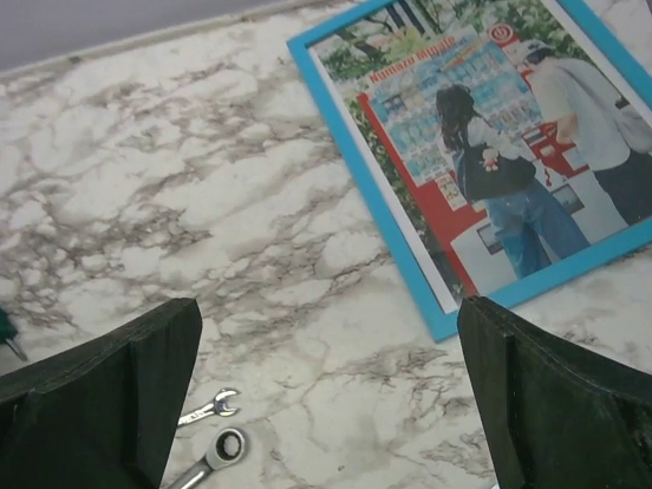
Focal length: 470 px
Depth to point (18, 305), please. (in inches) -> 24
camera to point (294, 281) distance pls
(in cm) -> 53
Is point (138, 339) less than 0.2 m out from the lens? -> yep
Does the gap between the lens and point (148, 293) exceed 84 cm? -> nope
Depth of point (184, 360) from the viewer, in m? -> 0.14
